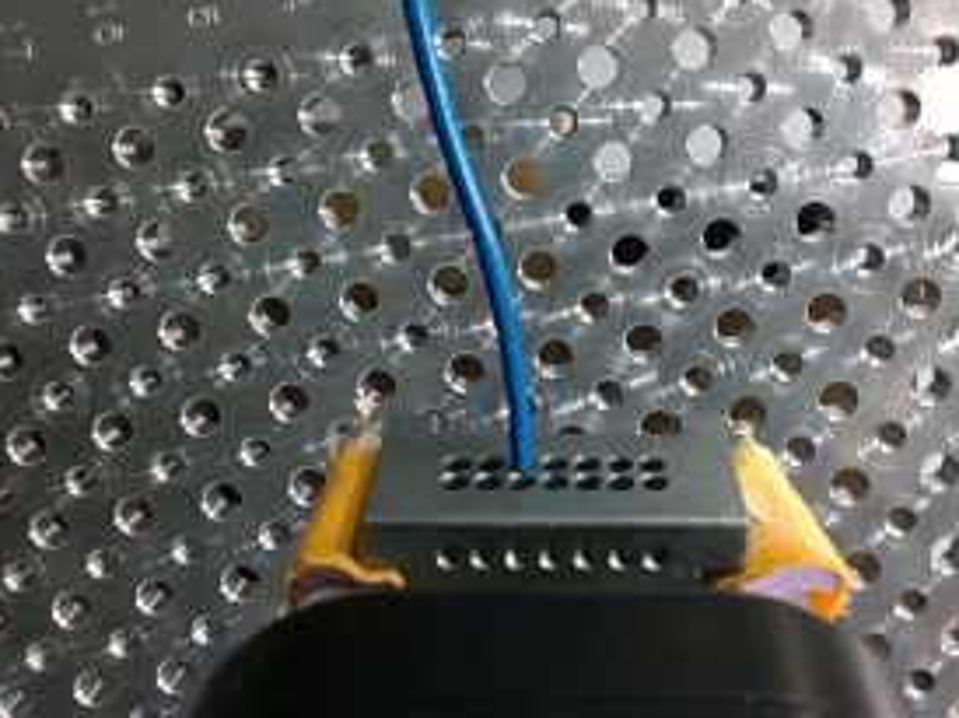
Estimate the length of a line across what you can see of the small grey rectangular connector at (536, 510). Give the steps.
True span ≈ 4.0 cm
Edges: (369, 501), (747, 523)
Span in pixels = √((747 − 369)² + (523 − 501)²) = 379 px
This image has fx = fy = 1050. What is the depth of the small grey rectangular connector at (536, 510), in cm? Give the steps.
Distance from the camera = focal length × true span / span in pixels = 1050 × 4.0 / 379 = 11.1 cm
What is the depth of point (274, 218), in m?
0.227
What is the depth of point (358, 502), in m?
0.122
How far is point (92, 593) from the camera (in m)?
0.244
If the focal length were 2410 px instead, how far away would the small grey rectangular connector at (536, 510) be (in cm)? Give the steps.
Distance from the camera = focal length × true span / span in pixels = 2410 × 4.0 / 379 = 25.4 cm
